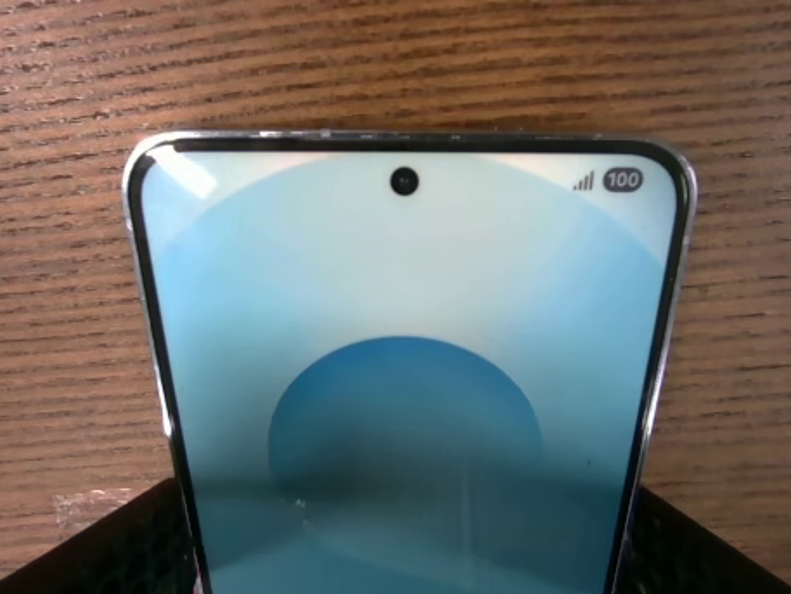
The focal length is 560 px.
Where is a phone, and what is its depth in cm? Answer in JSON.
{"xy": [407, 284], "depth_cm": 7.4}
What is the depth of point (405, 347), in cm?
7.8
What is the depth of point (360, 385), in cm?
8.0
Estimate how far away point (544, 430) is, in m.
0.083
